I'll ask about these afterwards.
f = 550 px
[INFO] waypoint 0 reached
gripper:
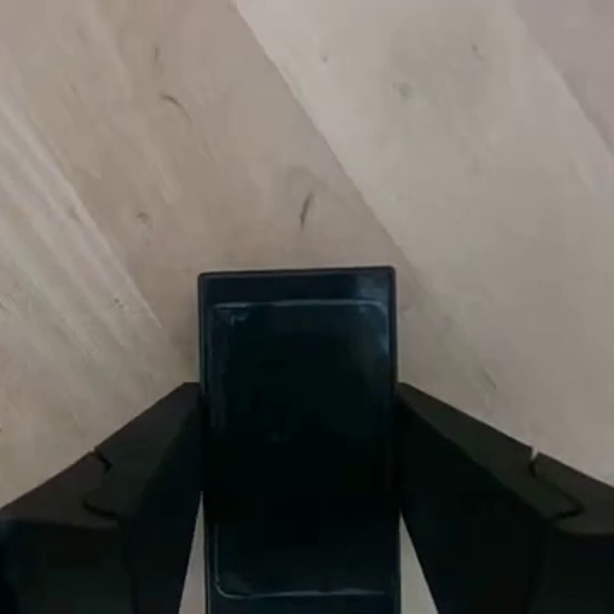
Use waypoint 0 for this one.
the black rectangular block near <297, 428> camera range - 9.1 cm
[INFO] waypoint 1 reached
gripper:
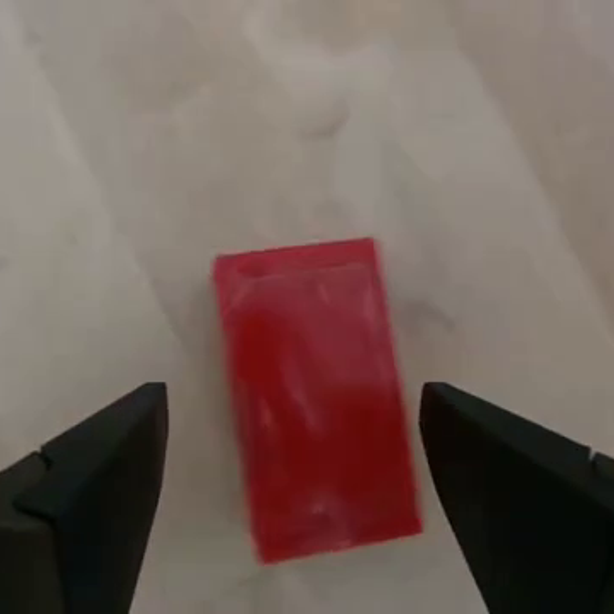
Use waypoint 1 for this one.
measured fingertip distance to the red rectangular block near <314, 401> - 0.4 cm
